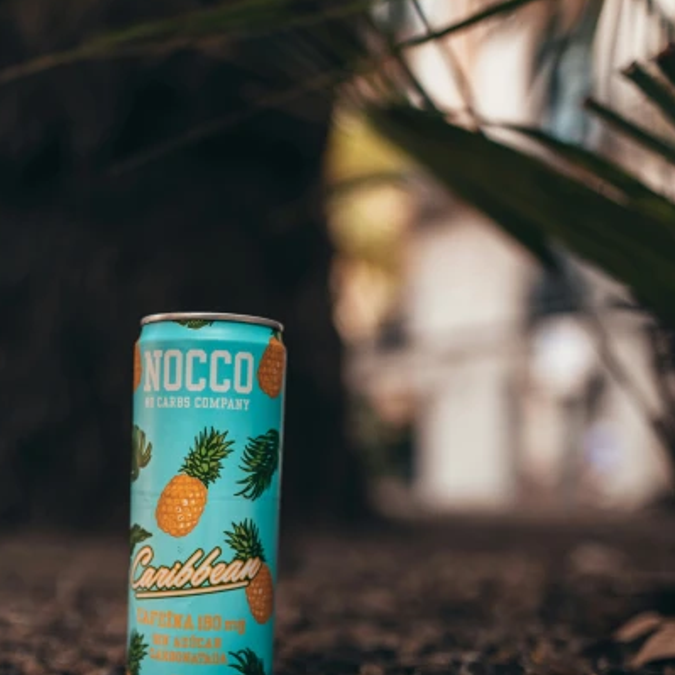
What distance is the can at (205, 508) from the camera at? About 639 mm
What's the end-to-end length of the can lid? About 51 mm
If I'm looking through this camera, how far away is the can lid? About 630 mm
